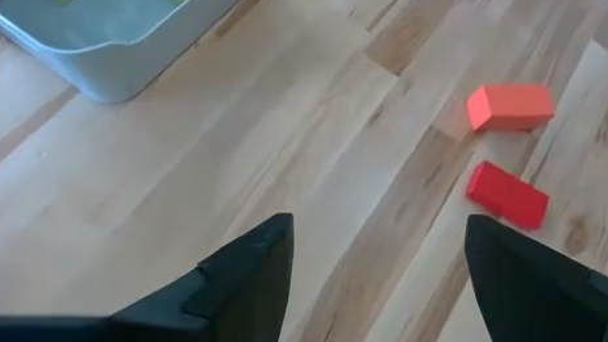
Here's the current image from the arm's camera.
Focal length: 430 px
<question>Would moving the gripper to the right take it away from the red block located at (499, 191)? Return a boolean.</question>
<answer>false</answer>
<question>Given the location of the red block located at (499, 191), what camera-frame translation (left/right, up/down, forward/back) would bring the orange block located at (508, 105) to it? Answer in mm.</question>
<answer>left 11, down 68 and back 9</answer>
